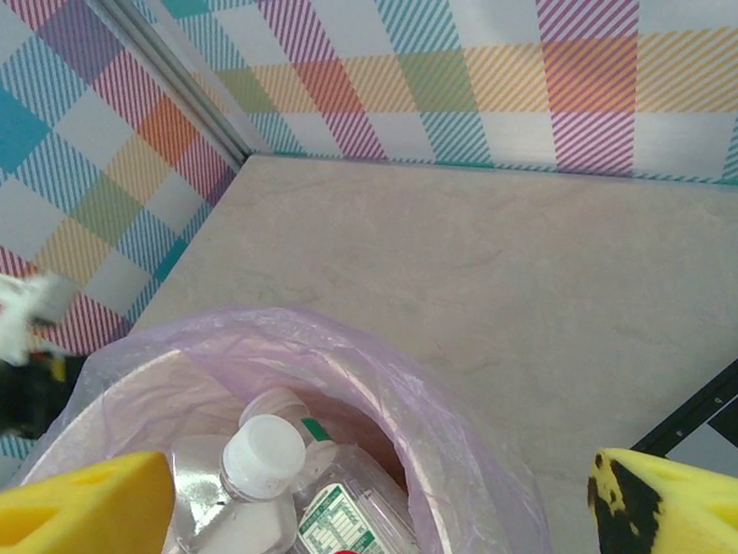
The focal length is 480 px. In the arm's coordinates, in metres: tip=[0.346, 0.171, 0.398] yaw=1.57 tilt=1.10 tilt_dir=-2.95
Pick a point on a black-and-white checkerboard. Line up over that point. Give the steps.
Black-and-white checkerboard: at (716, 433)
Spot straight below the gripper: (471, 537)
Error right in the image ≈ 0.148 m
Error up in the image ≈ 0.094 m
Image right, in the arm's axes = (cos(yaw), sin(yaw)) = (cos(1.57), sin(1.57)) = (0.001, 1.000)
Image up, in the arm's axes = (-sin(yaw), cos(yaw)) = (-1.000, 0.001)
Move = error right × image right + error up × image up = 0.148 × (0.001, 1.000) + 0.094 × (-1.000, 0.001) = (-0.094, 0.148) m
New position = tip + move = (0.346, 0.171) + (-0.094, 0.148) = (0.252, 0.319) m
Length of the move = √((-0.094)² + 0.148²) = 0.175 m
Lined up before moving (within 0.02 m)? 0.175 ≥ 0.02, so no
